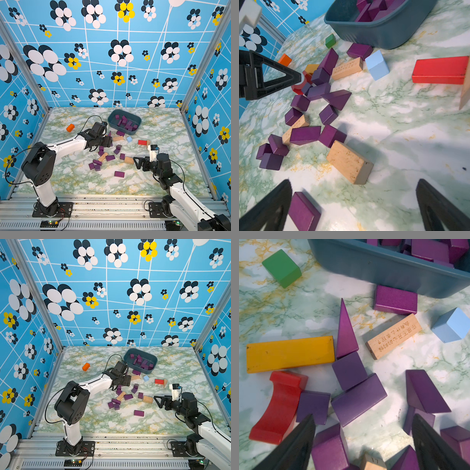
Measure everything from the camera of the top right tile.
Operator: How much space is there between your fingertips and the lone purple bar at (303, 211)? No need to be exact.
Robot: 14 cm
